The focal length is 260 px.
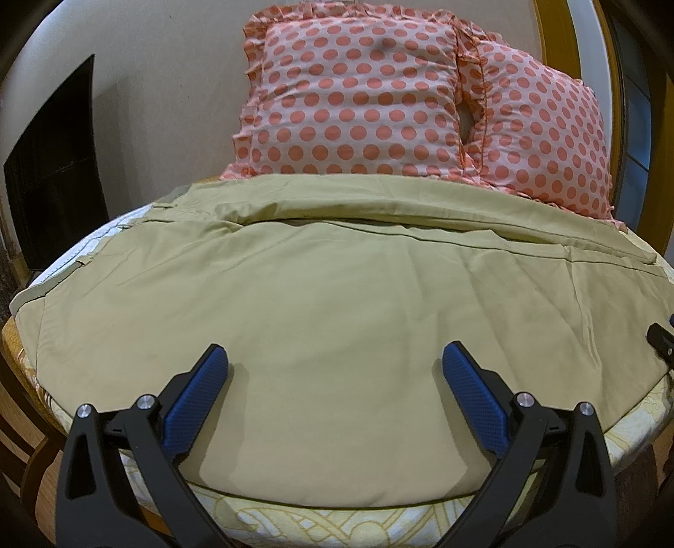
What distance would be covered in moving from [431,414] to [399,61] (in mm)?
534

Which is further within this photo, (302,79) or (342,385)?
(302,79)

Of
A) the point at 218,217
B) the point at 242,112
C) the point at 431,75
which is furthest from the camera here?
the point at 242,112

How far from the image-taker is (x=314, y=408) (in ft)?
0.298

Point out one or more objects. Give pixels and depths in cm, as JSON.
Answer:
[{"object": "pants", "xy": [337, 320], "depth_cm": 13.2}]

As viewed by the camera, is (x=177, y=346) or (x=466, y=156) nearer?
(x=177, y=346)

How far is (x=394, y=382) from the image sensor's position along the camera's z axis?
10.0cm

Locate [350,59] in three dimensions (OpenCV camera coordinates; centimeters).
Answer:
(2.7, -40.2, 35.6)

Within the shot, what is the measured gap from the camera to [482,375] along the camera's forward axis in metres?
0.078

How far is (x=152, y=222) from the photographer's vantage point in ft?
0.800

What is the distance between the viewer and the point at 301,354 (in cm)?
11.3

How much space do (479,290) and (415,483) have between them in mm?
127

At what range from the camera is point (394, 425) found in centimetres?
8.4

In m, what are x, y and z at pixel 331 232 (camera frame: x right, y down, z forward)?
(-0.004, -0.038, 0.224)

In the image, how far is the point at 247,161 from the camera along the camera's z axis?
1.586 feet

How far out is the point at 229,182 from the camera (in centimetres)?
41.0

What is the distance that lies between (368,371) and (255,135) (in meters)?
0.470

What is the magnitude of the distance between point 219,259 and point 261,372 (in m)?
0.114
